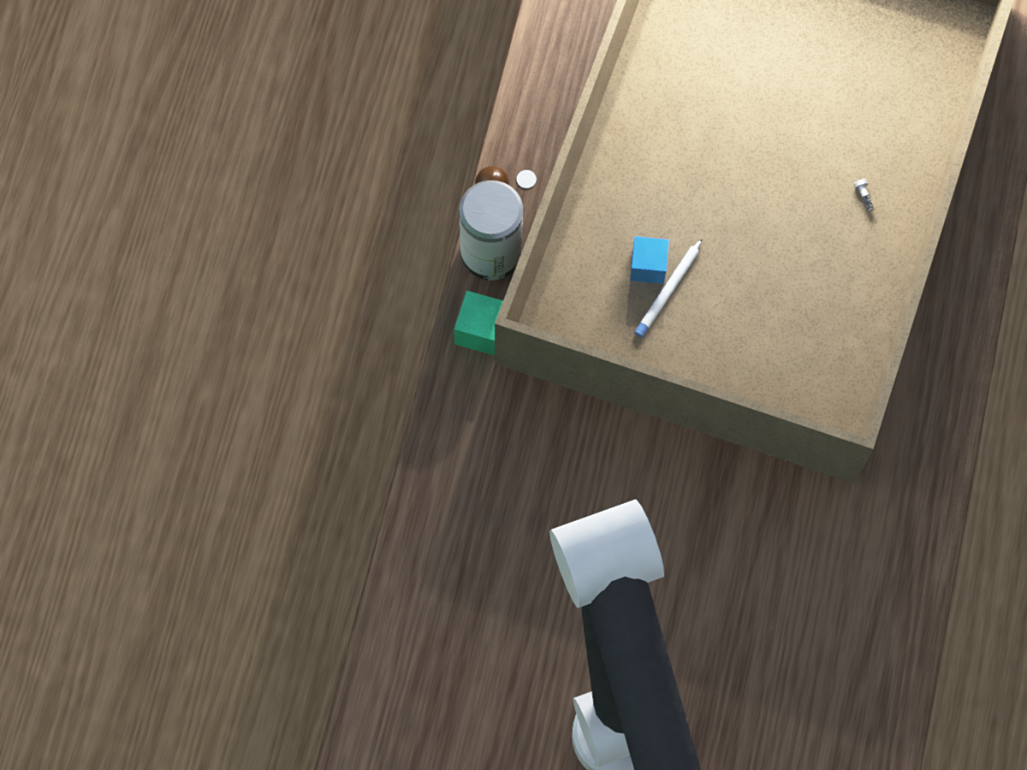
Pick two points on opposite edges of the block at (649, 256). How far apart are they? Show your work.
Real size ≈ 4.7 cm
Endpoints: (647, 281), (651, 238)
Apparent size = √((651 − 647)² + (281 − 238)²) = 43 px
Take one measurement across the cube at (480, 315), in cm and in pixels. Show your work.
Real size ≈ 5.7 cm
Endpoints: (472, 348), (486, 296)
Apparent size = √((486 − 472)² + (348 − 296)²) = 54 px
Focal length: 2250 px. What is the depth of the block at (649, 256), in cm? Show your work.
Depth = focal length × real size ÷ apparent size = 2250 × 4.7 ÷ 43 = 245.9 cm
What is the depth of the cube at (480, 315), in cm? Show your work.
Depth = focal length × real size ÷ apparent size = 2250 × 5.7 ÷ 54 = 237.5 cm
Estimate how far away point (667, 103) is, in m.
2.491
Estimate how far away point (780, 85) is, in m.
2.500
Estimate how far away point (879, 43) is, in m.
2.518
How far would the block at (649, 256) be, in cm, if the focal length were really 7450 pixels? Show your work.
Depth = focal length × real size ÷ apparent size = 7450 × 4.7 ÷ 43 = 814.3 cm
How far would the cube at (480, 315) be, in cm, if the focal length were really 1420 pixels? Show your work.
Depth = focal length × real size ÷ apparent size = 1420 × 5.7 ÷ 54 = 149.9 cm
